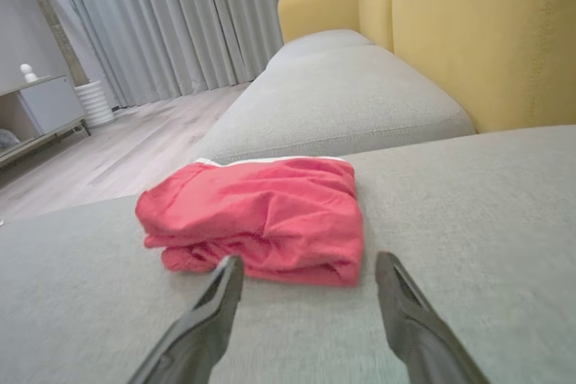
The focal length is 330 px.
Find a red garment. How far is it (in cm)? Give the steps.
Position in the image: (270, 212)
Endpoints: (135, 211), (362, 223)
Size in pixels = √((362 - 135)² + (223 - 211)²) = 227 px
Physical size ≈ 14.5 cm
Distance from the camera = focal length × physical size / size in pixels = 330 × 14.5 / 227 = 21.1 cm
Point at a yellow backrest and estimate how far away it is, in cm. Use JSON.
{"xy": [553, 48], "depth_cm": 43.4}
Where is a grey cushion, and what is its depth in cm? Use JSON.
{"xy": [553, 227], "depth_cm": 21.9}
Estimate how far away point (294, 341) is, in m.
0.180
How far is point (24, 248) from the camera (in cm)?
34.3
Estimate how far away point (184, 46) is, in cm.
330.2
